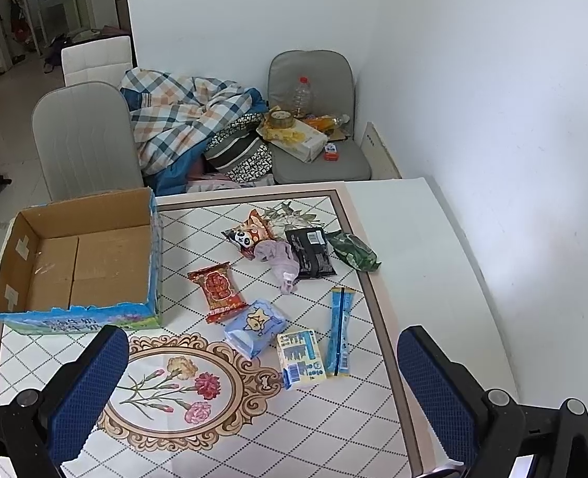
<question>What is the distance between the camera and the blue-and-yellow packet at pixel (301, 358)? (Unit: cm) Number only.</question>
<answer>49.4</answer>
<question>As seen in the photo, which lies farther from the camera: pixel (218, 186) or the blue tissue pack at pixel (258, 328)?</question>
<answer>pixel (218, 186)</answer>
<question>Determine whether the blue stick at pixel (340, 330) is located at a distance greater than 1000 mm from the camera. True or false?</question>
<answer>False</answer>
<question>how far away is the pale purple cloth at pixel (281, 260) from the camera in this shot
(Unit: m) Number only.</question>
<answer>0.605</answer>
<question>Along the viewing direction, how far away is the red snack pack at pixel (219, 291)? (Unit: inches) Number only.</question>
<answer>22.0</answer>
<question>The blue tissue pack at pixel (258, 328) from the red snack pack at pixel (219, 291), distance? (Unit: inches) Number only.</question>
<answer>3.8</answer>
